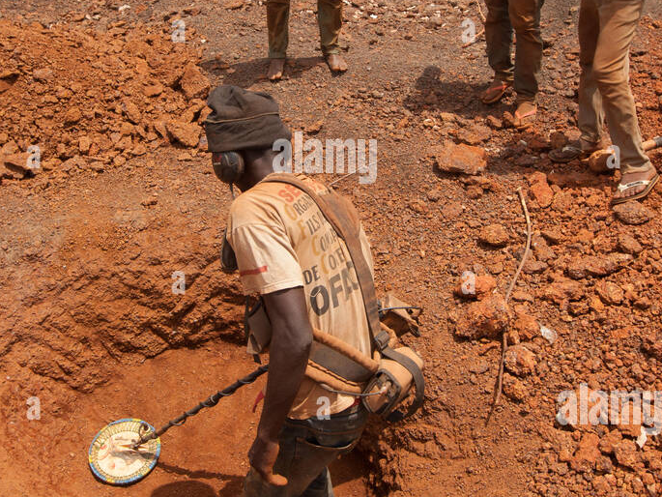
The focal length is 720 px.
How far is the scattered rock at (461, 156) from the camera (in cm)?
455.5
